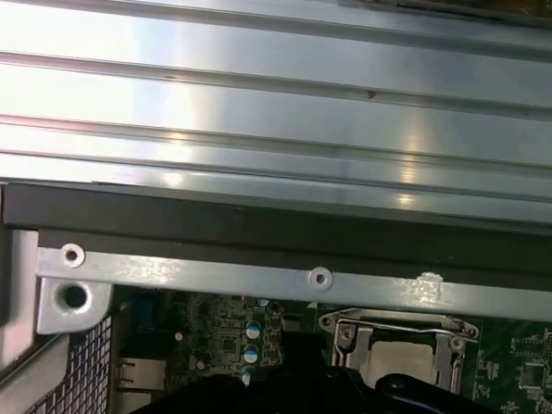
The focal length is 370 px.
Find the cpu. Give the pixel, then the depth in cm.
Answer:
(410,361), 22.4 cm

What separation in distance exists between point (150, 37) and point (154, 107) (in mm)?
44

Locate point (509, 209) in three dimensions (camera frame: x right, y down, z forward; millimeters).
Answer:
(166, 2, 256)

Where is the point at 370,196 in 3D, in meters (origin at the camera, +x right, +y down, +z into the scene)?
(0.066, -0.007, 0.256)

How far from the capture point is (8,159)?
231 mm

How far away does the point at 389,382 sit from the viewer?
4.30 inches

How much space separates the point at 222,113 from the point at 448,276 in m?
0.20

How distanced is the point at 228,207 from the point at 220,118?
0.19m

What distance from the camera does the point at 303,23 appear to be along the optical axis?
0.24m

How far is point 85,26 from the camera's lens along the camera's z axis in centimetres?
23.1

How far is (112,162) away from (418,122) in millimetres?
207

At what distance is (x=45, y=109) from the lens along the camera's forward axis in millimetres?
231

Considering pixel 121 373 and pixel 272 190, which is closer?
pixel 121 373

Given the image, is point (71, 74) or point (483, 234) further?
point (71, 74)

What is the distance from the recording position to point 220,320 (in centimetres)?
22.8

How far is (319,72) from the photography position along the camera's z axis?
248 millimetres

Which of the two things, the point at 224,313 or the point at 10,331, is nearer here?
the point at 10,331

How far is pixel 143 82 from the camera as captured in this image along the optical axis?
9.45 inches
